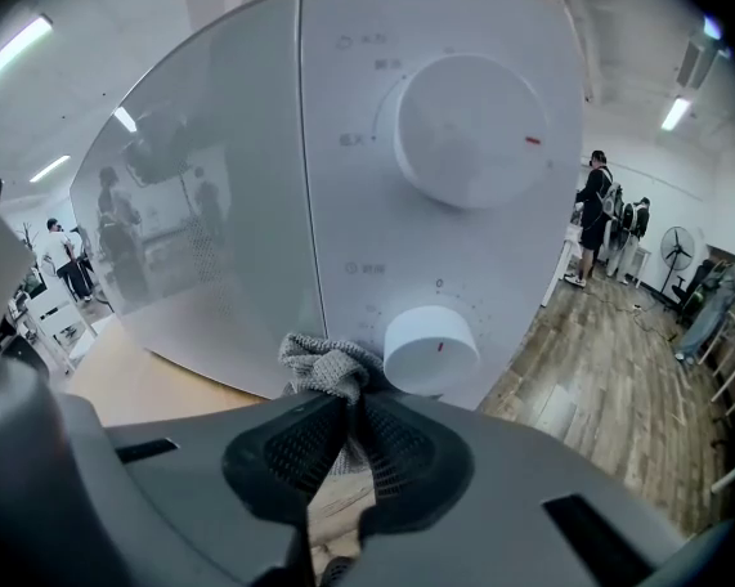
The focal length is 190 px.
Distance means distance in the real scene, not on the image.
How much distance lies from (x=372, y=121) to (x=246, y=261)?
10.1cm

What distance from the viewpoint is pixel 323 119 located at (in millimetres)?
67

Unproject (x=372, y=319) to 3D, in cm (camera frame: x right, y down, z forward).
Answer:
(0.3, 1.5, 11.2)

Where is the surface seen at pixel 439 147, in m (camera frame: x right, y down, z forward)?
(0.028, -0.055, 0.062)

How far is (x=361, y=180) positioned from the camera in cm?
8.1

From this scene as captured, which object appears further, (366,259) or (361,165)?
(366,259)

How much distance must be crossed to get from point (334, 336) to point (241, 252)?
77 mm

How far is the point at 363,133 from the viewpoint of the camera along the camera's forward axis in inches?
2.76

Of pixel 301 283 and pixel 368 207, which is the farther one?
pixel 301 283

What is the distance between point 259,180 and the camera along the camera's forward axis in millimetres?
86

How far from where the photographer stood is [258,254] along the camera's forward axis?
103mm

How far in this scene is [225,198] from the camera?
0.091m

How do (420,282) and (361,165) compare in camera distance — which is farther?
(420,282)

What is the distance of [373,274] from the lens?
10.2 centimetres

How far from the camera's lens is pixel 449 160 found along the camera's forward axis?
6.4 centimetres
